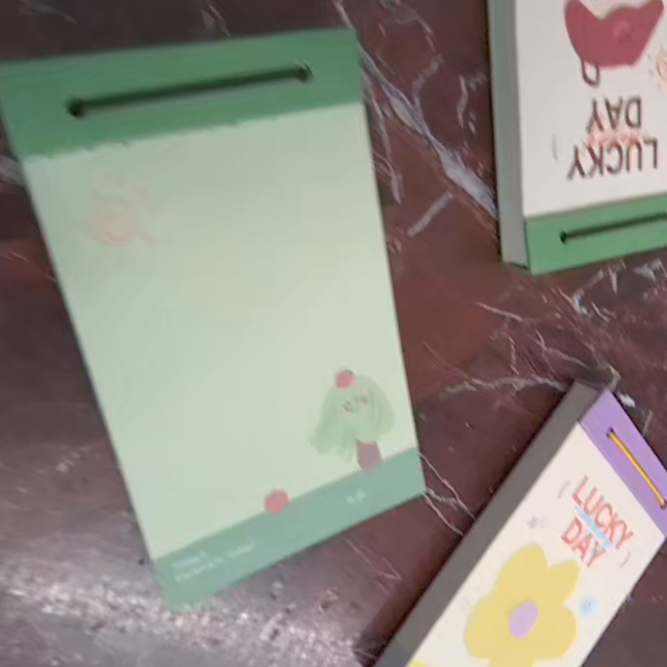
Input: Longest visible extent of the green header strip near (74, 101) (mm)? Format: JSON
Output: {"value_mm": 90}
